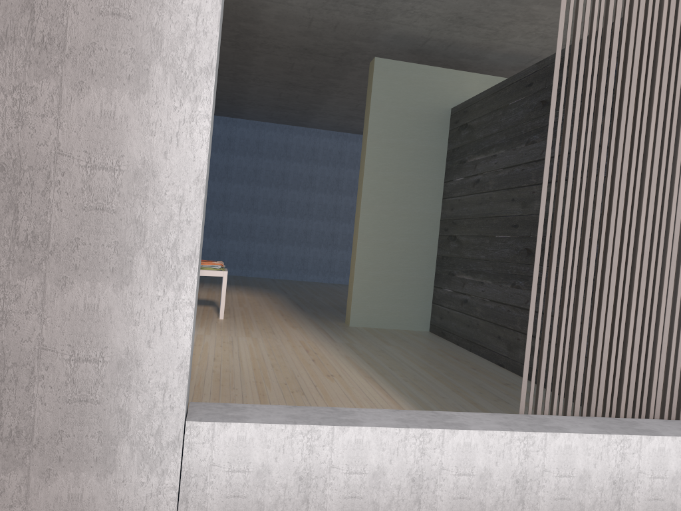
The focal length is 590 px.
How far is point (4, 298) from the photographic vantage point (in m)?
1.49

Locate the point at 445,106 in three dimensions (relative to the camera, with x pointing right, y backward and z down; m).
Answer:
(1.00, -5.62, -1.42)

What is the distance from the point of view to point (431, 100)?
5586mm

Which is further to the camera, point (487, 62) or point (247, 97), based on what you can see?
point (247, 97)

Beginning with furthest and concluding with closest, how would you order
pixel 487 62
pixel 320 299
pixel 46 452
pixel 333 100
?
pixel 333 100 > pixel 320 299 > pixel 487 62 > pixel 46 452

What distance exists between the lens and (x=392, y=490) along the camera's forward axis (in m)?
1.72

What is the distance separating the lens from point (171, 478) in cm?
159

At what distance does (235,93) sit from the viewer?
8.52 m

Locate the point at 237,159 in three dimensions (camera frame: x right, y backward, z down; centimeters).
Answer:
(-182, -1042, -170)

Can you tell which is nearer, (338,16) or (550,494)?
(550,494)

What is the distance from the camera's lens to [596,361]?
2.07 meters

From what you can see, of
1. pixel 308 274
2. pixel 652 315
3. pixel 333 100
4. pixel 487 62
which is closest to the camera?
pixel 652 315

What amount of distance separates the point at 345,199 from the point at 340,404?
8.17m

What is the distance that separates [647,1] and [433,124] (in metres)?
3.55

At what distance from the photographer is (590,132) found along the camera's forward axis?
2.02m

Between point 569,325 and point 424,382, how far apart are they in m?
1.56

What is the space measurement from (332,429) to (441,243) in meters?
4.05

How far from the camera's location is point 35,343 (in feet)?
4.94

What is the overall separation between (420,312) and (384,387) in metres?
2.45

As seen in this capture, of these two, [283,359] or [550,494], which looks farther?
[283,359]

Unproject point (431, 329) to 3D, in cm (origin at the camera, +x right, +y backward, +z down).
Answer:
(87, -563, 71)

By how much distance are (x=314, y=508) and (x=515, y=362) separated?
2670 mm

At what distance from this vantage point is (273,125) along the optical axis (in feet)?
34.5
